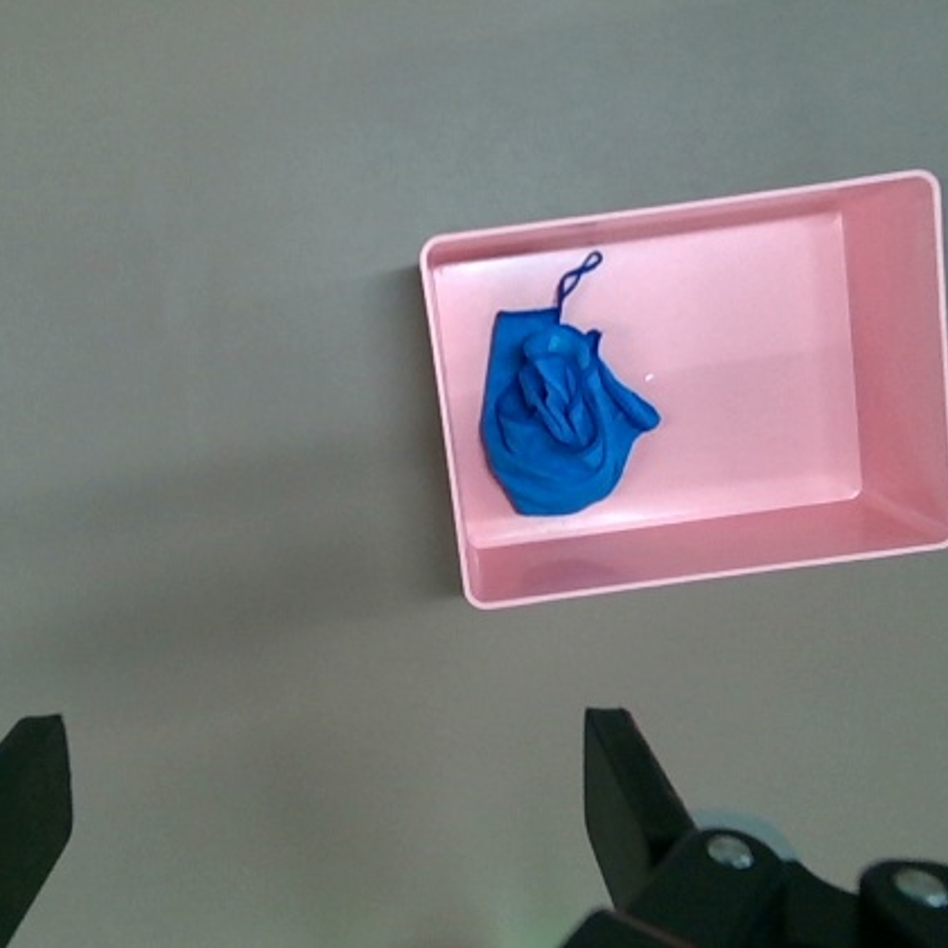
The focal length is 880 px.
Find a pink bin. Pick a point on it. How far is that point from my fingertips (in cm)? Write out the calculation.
Where the fingertips would meet: pixel (326, 727), depth: about 16.4 cm
Pink bin: pixel (777, 317), depth: about 63.7 cm
Forward = object depth - fingertip depth = 63.7 - 16.4 = 47.3 cm
Right of the fingertips: about 29.9 cm
Down from the fingertips: about -12.8 cm
Straight-line distance = sqrt(forward^2 + right^2 + down^2) = sqrt(47.3^2 + 29.9^2 + (-12.8)^2) = 57.4 cm
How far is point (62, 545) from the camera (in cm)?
67.0
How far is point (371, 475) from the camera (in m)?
0.660
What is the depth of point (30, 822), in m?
0.133
